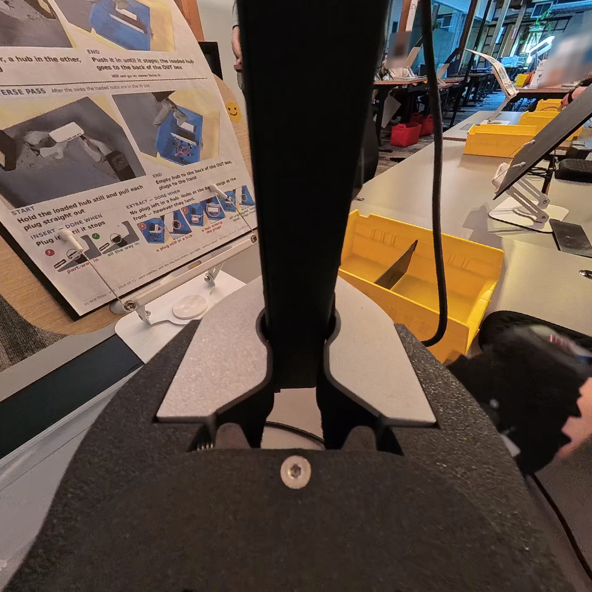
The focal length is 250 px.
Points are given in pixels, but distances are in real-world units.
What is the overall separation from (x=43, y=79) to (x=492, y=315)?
63.9 centimetres

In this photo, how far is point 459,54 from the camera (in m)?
4.612

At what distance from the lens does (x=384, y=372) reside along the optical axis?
0.075 m

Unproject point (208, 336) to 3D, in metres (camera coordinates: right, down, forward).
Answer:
(-0.029, 0.014, 0.087)

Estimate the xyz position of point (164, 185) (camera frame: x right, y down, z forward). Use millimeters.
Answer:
(-163, -137, 316)

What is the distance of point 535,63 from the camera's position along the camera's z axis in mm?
4108

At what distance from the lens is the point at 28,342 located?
138.2 cm

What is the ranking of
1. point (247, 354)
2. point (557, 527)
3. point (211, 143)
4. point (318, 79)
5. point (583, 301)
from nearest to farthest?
1. point (318, 79)
2. point (247, 354)
3. point (557, 527)
4. point (211, 143)
5. point (583, 301)

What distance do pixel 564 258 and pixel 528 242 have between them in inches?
5.25

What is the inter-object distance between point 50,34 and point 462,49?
6638 mm

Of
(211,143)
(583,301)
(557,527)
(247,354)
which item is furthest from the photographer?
(583,301)

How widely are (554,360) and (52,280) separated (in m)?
0.405

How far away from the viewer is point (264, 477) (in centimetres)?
4.9

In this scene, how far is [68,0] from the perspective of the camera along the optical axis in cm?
25.2

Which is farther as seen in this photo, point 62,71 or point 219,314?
point 62,71

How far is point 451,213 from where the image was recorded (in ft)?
2.674

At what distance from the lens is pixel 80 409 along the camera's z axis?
24.2cm

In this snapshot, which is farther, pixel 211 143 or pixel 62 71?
pixel 211 143

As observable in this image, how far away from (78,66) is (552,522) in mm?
641

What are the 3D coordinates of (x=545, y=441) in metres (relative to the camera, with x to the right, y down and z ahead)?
(0.190, 0.111, 0.193)

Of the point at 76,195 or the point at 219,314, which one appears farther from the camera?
the point at 76,195

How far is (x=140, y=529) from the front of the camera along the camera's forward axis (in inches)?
1.67

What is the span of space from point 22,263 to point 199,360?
0.283 metres
